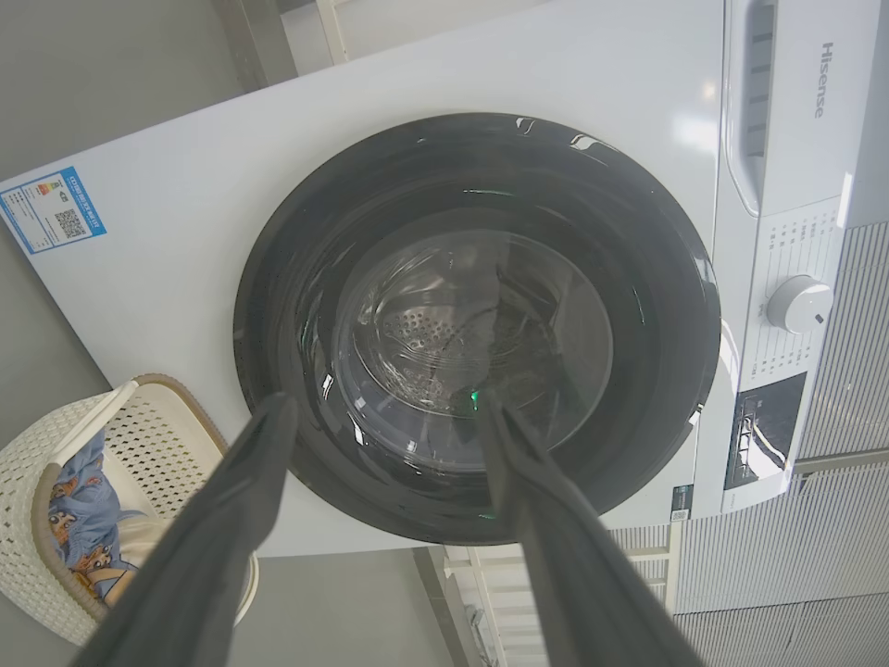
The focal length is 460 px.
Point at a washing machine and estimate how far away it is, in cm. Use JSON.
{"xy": [491, 211], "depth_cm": 40.5}
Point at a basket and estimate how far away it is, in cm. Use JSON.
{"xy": [165, 446], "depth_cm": 54.5}
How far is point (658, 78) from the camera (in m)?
0.344
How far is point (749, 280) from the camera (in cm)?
42.0
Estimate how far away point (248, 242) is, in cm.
43.0
